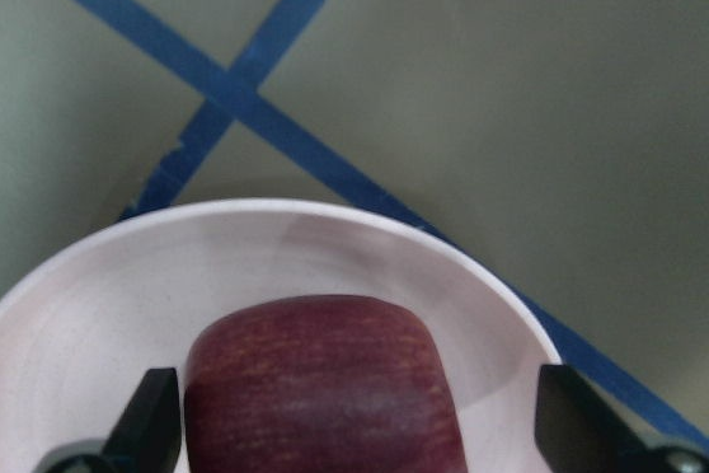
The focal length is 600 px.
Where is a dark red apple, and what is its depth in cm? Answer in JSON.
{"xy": [323, 435], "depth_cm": 13.2}
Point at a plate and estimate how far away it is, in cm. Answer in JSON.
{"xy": [117, 307], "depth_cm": 18.6}
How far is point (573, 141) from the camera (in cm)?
17.8
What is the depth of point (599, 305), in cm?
20.2
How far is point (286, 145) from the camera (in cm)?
17.6
